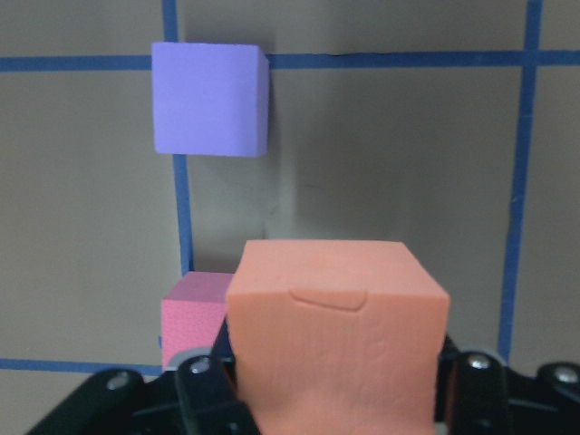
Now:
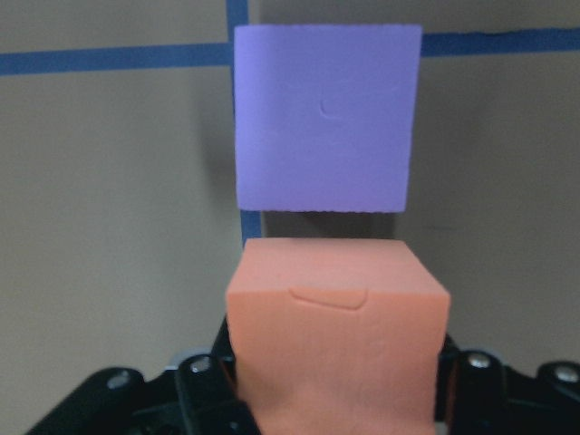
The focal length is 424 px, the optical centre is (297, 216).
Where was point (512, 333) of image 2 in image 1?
hidden
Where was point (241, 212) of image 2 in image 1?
[170, 171]
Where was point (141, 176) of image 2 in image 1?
[101, 143]
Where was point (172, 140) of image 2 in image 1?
[123, 119]
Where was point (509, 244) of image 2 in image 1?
[356, 200]
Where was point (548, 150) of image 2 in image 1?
[377, 134]
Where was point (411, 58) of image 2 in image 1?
[251, 63]
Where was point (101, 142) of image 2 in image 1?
[74, 119]
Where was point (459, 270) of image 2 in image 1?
[323, 218]
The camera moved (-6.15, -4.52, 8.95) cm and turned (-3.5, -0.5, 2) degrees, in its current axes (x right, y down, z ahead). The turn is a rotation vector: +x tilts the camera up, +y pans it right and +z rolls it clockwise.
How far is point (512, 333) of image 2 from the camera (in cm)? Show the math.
Match in image 1: hidden, so can't triangulate
Depth by eye ≈ 22.4 cm
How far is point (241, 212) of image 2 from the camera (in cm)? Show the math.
Match in image 1: (170, 171)
Lens distortion: small
Corrected for the turn = (170, 171) rotated by (3.5, 0.5, -2) degrees = (171, 149)
Disparity in x = 171 - 241 = -70 px
Pixels from centre = 171 - 297 = -126 px
Depth = (focal length * move right - pixels from centre * move ahead) / disparity = (424 * (-6.15) - (-126) * 8.95) / (-70) = (-2607.6 - (-1127.7)) / (-70) = -1479.9 / (-70) = 21.1 cm
